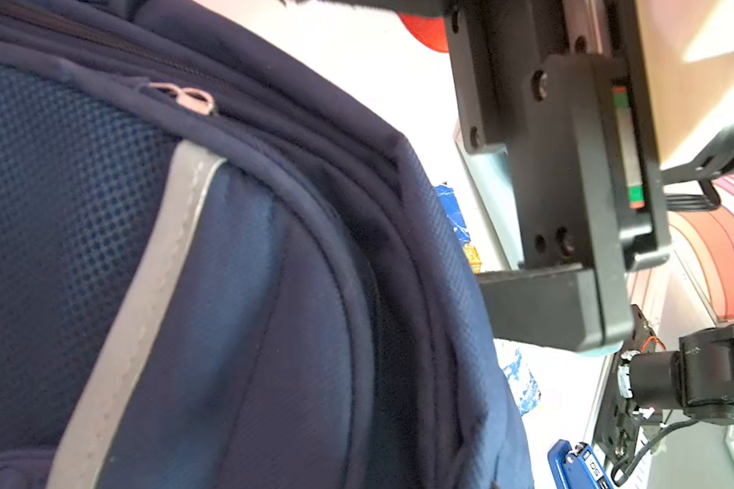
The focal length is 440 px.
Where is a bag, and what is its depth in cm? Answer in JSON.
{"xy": [164, 433], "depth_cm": 9.0}
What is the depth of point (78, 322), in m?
0.09
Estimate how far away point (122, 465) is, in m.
0.09
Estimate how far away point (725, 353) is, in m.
0.42
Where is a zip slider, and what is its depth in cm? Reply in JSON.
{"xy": [190, 99], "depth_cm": 9.9}
